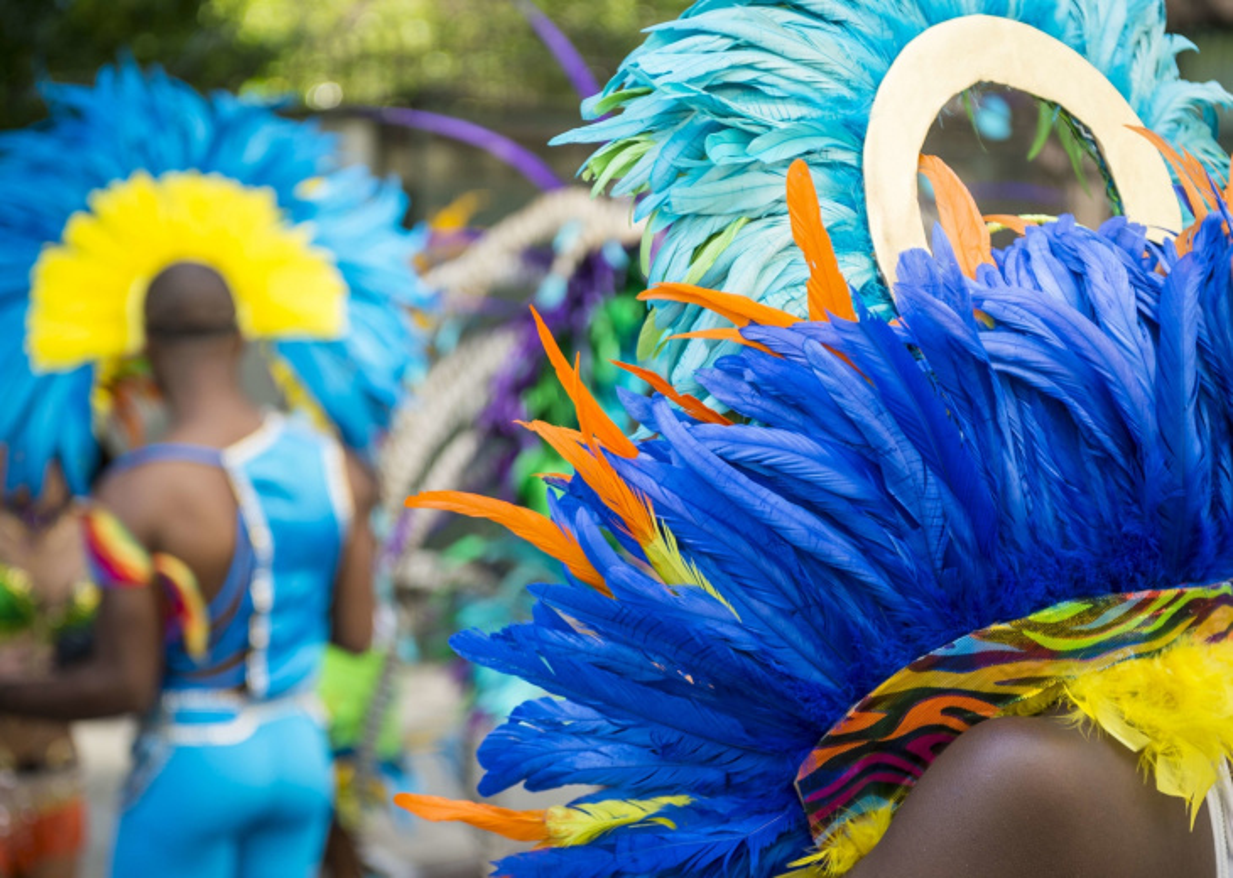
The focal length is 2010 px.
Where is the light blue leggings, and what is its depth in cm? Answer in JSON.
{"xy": [233, 809], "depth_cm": 316.4}
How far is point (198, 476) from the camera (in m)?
3.123
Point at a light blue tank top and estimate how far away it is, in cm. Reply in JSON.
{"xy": [269, 561], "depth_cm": 318.9}
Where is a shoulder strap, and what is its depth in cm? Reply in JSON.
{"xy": [169, 455], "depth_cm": 312.0}
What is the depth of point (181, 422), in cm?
319.5
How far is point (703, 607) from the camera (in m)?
1.868
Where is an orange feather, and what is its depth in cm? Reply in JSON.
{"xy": [517, 527], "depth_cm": 193.1}
